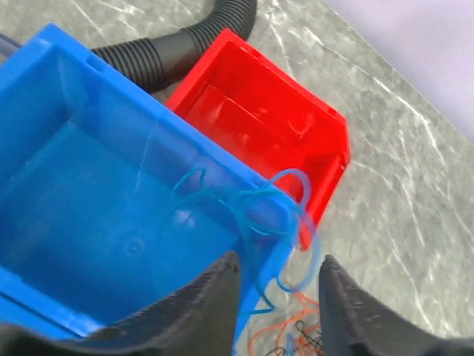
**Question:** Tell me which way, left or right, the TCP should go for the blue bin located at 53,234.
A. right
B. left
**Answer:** B

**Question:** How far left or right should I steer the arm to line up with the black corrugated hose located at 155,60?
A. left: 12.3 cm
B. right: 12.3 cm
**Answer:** A

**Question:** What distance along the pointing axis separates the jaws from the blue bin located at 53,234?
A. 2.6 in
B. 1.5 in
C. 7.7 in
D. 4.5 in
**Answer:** D

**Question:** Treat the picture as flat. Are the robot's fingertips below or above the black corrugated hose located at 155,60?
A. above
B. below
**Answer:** B

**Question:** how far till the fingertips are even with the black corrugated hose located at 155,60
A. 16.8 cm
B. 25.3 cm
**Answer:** B

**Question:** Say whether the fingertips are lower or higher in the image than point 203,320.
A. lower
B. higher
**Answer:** B

